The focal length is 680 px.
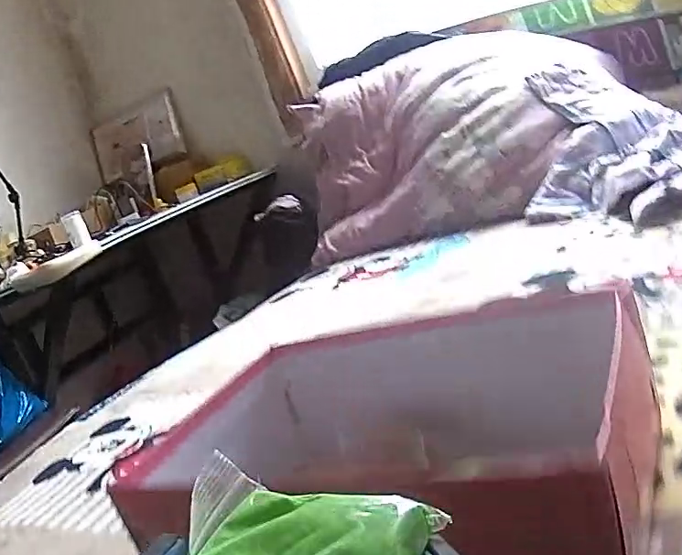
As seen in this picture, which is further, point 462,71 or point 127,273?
point 127,273

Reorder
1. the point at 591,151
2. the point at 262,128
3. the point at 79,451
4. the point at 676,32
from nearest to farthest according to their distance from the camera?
1. the point at 79,451
2. the point at 591,151
3. the point at 676,32
4. the point at 262,128

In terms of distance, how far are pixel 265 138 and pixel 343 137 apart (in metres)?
0.692

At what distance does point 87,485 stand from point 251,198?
164.9cm

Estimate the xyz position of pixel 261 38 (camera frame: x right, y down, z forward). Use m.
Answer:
(-0.232, -0.743, 2.009)

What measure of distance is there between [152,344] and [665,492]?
6.807 feet

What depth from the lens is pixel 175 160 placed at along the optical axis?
2.288m

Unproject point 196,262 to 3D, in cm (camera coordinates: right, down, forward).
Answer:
(-49.5, -5.9, 232.2)

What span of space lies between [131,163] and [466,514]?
2334 millimetres

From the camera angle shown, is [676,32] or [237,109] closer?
[676,32]

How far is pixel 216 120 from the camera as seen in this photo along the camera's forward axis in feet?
7.250

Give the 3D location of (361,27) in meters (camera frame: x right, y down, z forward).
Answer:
(0.066, -0.743, 1.918)

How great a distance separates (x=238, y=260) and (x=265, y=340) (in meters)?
1.323

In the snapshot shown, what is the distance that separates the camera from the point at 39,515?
0.583m

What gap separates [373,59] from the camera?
167.1 cm

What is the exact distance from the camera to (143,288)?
7.571ft

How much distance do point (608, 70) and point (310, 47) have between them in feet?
3.049

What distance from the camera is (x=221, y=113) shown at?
7.190 ft

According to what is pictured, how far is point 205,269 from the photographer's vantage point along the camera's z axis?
2310mm

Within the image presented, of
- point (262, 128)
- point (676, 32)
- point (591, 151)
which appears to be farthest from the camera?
point (262, 128)

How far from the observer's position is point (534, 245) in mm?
944

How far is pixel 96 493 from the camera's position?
59.2 centimetres

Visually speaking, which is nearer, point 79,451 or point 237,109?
point 79,451
